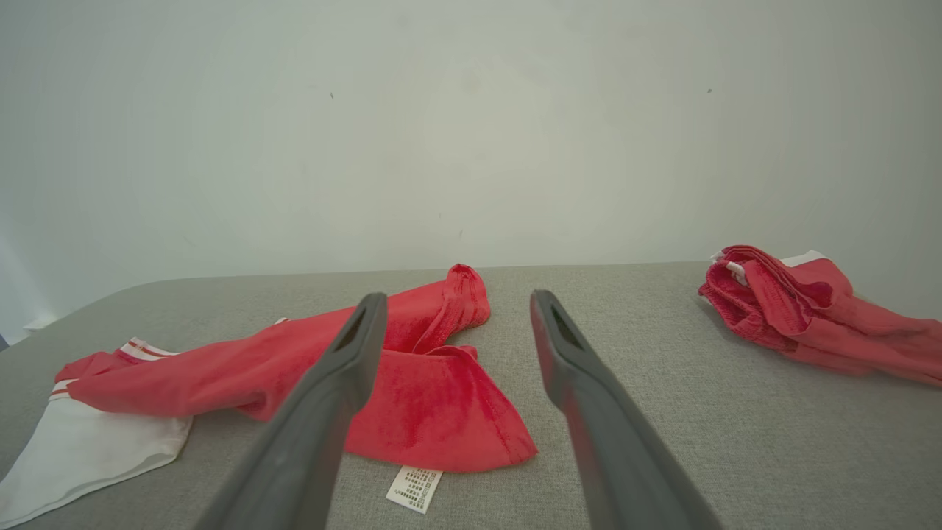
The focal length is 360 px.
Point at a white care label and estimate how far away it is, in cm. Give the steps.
Pixel: (413, 486)
Endpoints: (396, 477), (432, 493)
Size in pixels = √((432 − 396)² + (493 − 477)²) = 39 px
Physical size ≈ 2.4 cm
Distance = focal length × physical size ÷ size in pixels = 360 × 2.4 ÷ 39 = 22.2 cm
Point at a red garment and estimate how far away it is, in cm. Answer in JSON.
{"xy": [439, 422], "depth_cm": 22.3}
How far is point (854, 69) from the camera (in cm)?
46.5
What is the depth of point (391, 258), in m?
0.683
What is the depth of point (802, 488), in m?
0.191
